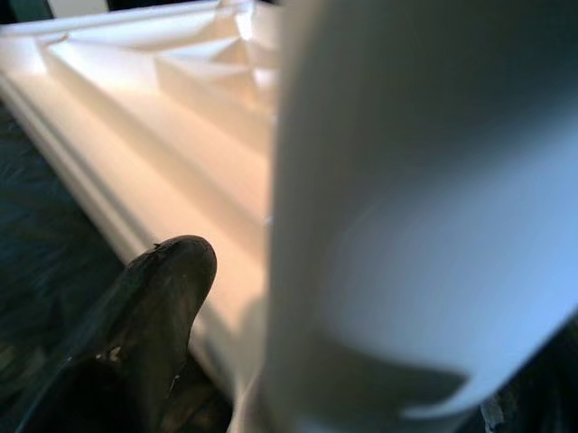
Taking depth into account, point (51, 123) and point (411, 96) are 8.9 inches apart.
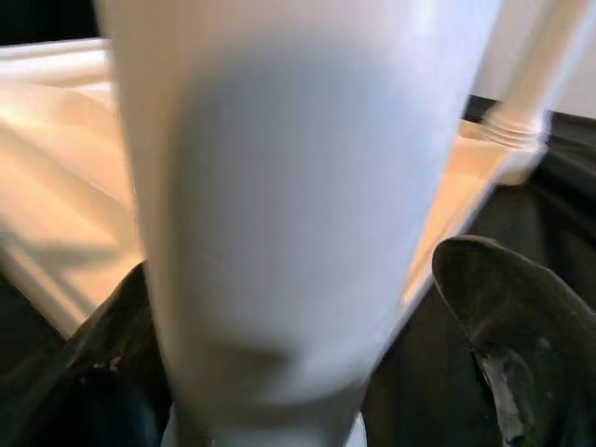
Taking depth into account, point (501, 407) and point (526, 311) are 0.8 inches apart.
